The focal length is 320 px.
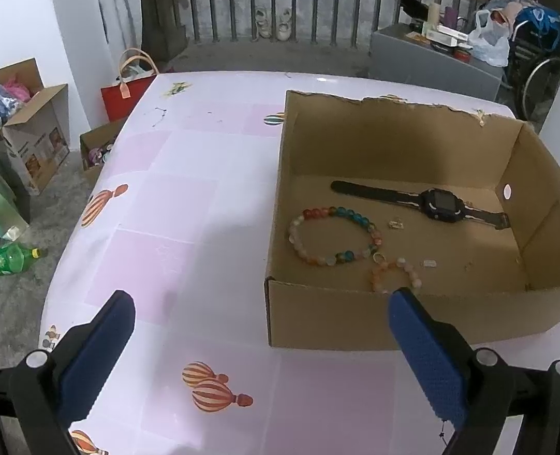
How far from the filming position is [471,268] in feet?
0.97

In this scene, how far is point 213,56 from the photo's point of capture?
5.942 ft

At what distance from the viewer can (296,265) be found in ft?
0.98

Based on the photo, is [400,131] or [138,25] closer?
[400,131]

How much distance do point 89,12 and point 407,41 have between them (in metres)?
1.25

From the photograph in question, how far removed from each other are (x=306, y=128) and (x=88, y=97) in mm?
1115

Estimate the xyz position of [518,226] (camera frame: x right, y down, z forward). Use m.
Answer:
(0.293, 0.004, 0.310)

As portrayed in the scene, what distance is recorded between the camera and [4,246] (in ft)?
2.58

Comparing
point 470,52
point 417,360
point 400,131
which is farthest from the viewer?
point 470,52

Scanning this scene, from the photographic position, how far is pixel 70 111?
101.1cm

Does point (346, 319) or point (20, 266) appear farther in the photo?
point (20, 266)

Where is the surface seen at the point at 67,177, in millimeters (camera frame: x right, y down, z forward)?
(-867, -193, 1081)

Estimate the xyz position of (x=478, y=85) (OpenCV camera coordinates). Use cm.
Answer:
(73.9, -50.3, 91.7)

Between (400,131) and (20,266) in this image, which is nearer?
(400,131)

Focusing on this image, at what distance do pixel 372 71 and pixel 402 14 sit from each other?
110.7 centimetres

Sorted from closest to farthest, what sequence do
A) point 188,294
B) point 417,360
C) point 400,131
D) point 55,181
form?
point 417,360
point 188,294
point 400,131
point 55,181

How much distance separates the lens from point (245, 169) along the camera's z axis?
1.278 ft

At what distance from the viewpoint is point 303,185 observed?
0.37 meters

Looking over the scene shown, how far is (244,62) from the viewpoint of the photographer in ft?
5.66

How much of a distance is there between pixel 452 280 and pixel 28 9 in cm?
137.9

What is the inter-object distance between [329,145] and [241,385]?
0.851 feet

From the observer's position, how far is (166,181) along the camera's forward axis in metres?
0.37

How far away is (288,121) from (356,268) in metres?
0.15
